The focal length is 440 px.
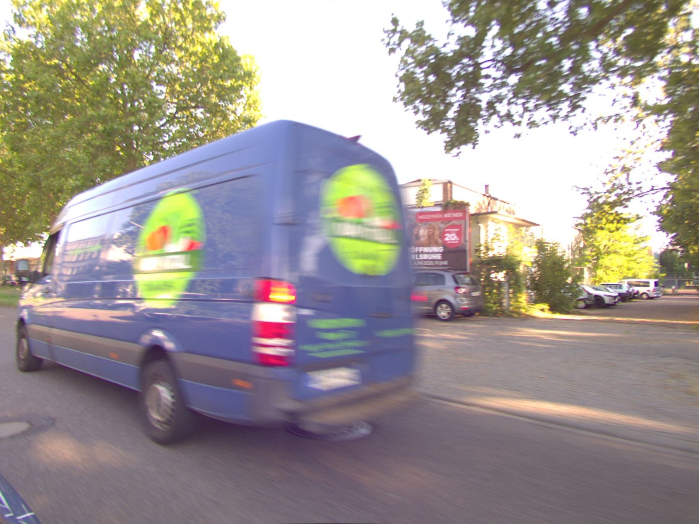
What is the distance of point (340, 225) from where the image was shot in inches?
99.7

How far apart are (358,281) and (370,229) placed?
11.4 inches

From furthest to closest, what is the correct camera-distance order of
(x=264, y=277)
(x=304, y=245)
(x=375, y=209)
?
(x=264, y=277) > (x=304, y=245) > (x=375, y=209)

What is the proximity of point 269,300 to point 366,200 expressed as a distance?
35.5 inches

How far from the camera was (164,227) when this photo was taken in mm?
3872

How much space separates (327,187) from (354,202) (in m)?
0.29

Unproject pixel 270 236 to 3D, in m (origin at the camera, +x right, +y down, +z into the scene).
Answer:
(-0.53, -0.17, 2.92)

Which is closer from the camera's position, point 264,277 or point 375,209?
point 375,209

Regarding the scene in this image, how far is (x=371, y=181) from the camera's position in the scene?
248cm

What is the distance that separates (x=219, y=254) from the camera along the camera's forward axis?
3271 mm

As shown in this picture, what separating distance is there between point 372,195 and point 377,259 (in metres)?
0.36

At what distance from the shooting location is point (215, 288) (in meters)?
3.24

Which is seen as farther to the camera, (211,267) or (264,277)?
(211,267)

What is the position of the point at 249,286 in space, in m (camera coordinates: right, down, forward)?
(-0.69, 0.16, 2.98)

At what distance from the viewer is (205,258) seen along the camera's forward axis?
3.40 metres

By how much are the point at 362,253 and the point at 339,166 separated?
0.57m

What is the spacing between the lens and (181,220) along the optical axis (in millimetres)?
3719

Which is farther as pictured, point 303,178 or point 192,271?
point 192,271

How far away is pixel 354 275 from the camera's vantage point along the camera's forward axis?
2.40m

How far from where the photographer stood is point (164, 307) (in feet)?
11.8

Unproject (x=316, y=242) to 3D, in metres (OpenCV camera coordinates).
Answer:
(-0.20, -0.12, 2.64)

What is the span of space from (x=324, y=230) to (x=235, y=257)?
2.88ft

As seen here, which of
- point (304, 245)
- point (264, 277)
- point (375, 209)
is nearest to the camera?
point (375, 209)
